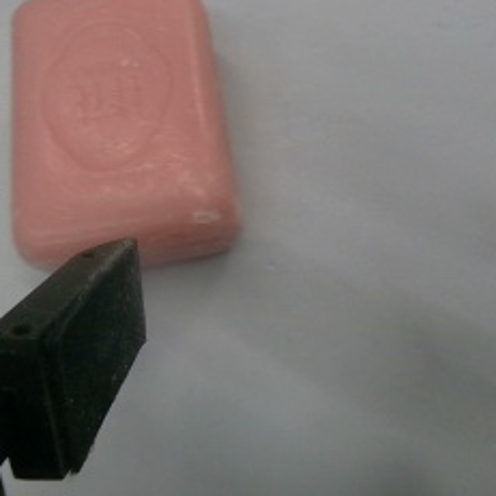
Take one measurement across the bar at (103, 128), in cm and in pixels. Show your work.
Actual size ≈ 5.0 cm
Edge pixels: (14, 140), (223, 114)
Apparent size = sqrt((223 - 14)^2 + (140 - 114)^2) = 211 px
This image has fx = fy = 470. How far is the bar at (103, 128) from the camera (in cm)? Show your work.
Depth = focal length * actual size / apparent size = 470 * 5.0 / 211 = 11.1 cm
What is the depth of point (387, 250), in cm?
12.8
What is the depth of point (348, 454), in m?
0.11
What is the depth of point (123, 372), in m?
0.09
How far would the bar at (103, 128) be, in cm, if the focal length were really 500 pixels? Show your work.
Depth = focal length * actual size / apparent size = 500 * 5.0 / 211 = 11.8 cm
